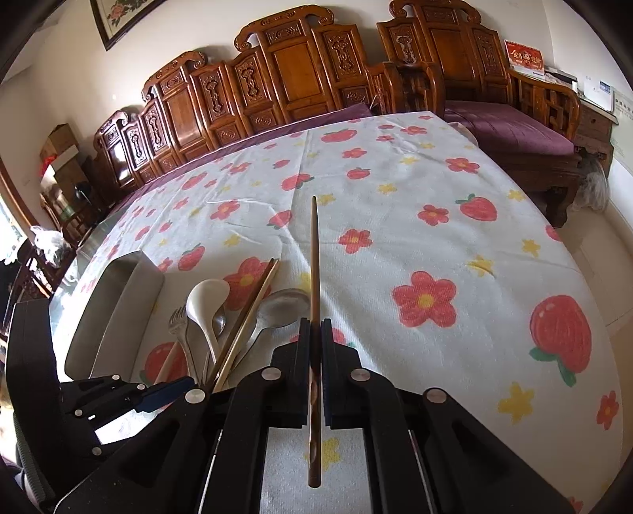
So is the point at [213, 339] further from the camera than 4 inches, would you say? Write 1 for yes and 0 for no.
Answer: 1
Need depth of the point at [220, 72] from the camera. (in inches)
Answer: Approx. 36.0 inches.
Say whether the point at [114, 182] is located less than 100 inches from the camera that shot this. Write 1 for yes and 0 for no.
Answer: 1
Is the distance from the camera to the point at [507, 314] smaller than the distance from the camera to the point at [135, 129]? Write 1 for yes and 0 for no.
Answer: 1
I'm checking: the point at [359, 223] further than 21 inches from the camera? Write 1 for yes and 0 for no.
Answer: 0
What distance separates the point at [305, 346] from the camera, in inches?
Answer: Approx. 3.8 inches.
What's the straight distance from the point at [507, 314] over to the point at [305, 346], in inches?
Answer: Approx. 6.7 inches.
